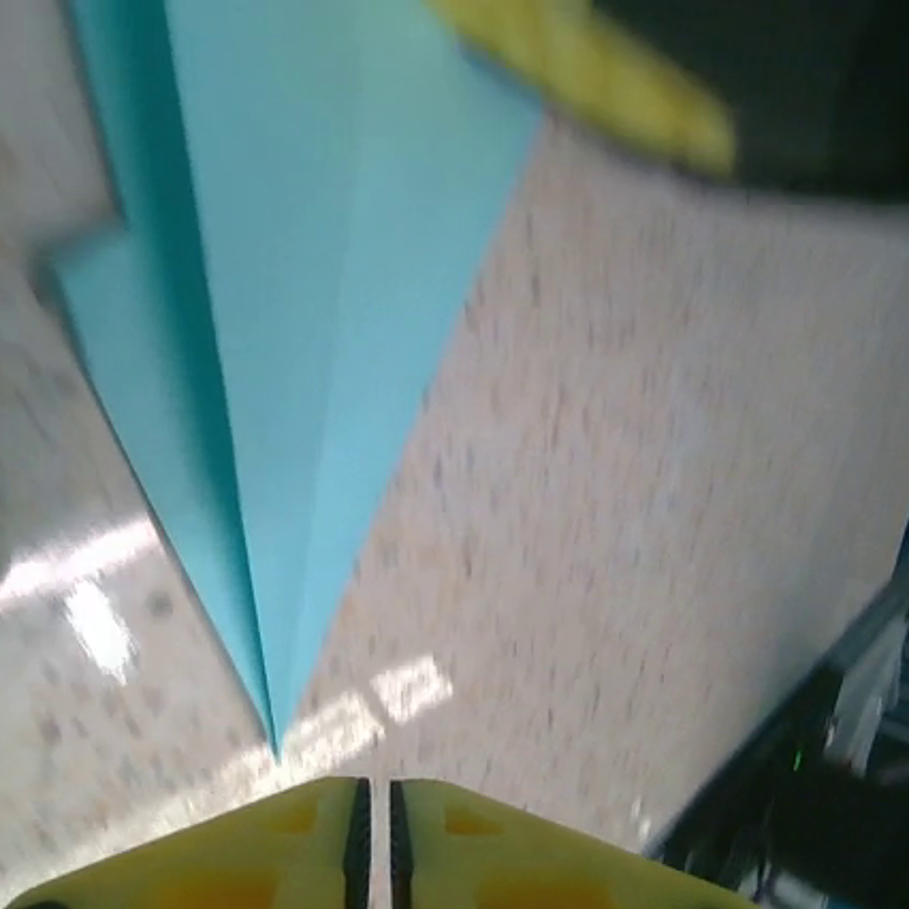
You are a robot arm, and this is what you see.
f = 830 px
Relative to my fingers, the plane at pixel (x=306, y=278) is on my left.
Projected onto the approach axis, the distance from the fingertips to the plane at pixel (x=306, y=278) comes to 6.0 cm.
